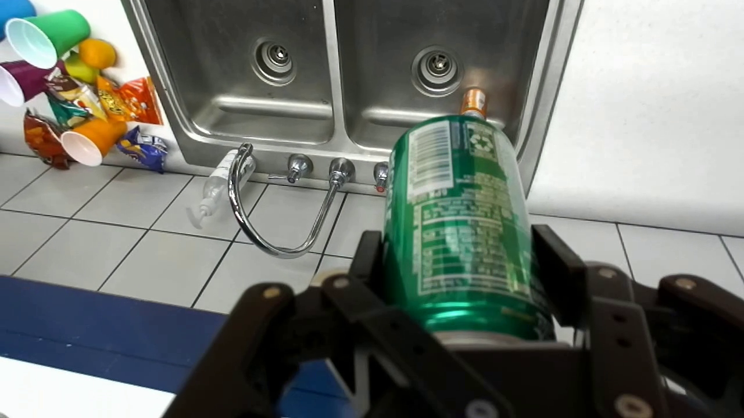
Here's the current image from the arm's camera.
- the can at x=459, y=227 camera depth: 13.5 cm.
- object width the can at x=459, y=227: 5.0 cm.
